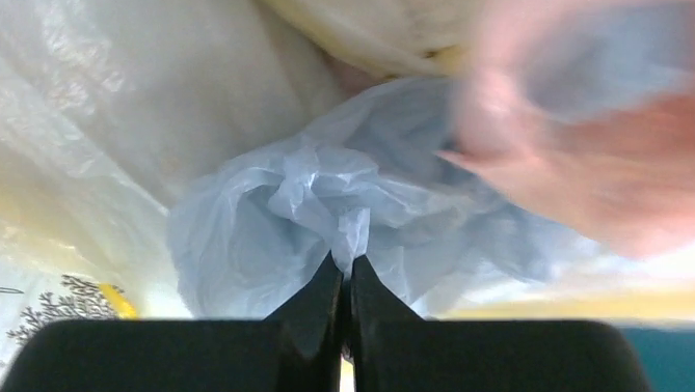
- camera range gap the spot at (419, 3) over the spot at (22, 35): 6 cm
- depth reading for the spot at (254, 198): 17 cm
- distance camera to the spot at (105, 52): 17 cm
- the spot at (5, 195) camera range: 15 cm
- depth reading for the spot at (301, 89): 25 cm
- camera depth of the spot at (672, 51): 8 cm
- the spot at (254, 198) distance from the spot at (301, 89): 10 cm
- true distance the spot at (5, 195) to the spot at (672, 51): 19 cm
